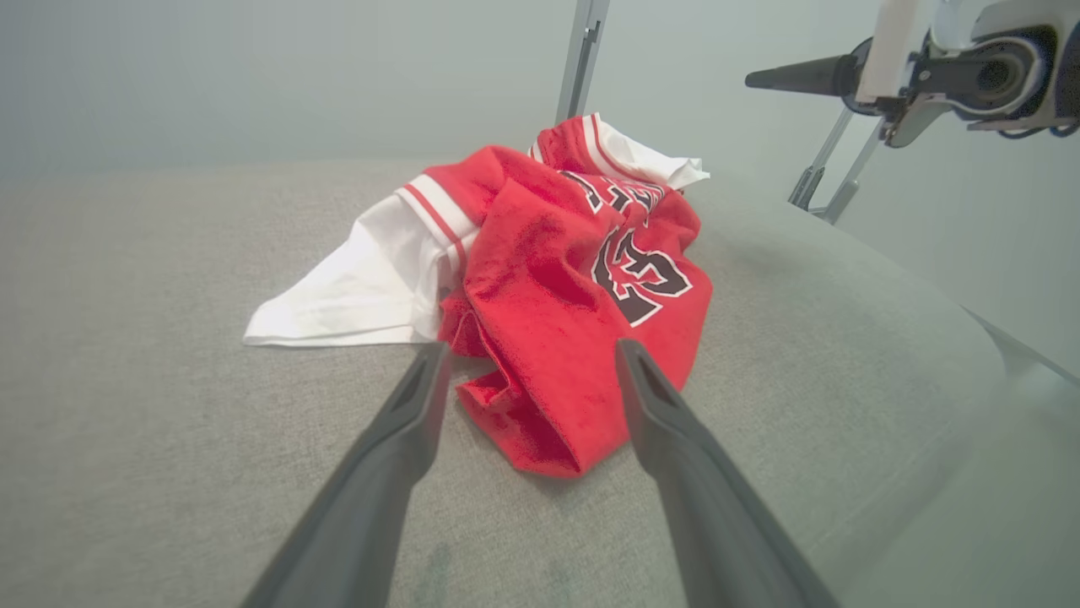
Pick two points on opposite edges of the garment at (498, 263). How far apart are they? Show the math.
Physical size ≈ 20.2 cm
Edges: (375, 207), (695, 354)
Size in pixels = √((695 - 375)² + (354 - 207)²) = 352 px
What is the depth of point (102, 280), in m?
0.214
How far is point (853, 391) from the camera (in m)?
0.278
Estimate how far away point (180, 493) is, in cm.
14.7
